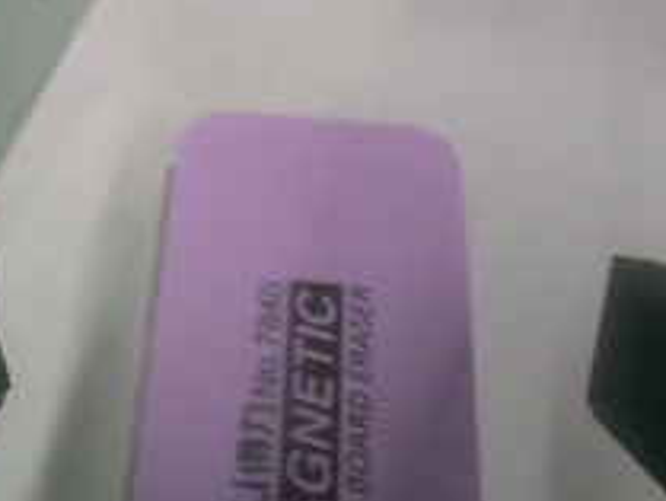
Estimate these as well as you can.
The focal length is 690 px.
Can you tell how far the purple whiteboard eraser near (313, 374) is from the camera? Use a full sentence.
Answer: Looking through the camera, the purple whiteboard eraser near (313, 374) is about 10.6 centimeters away.
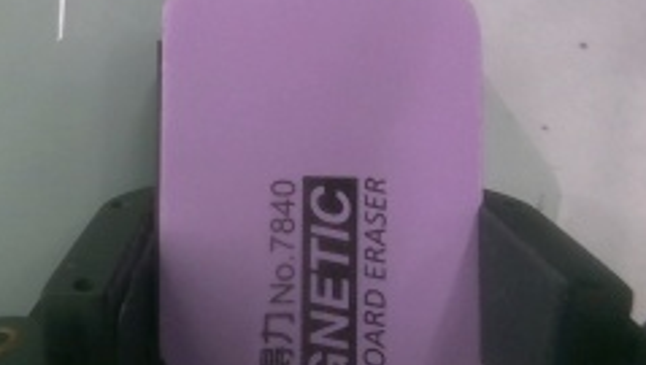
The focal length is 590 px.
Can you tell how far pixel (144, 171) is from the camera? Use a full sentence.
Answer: Looking through the camera, pixel (144, 171) is about 12.9 centimeters away.
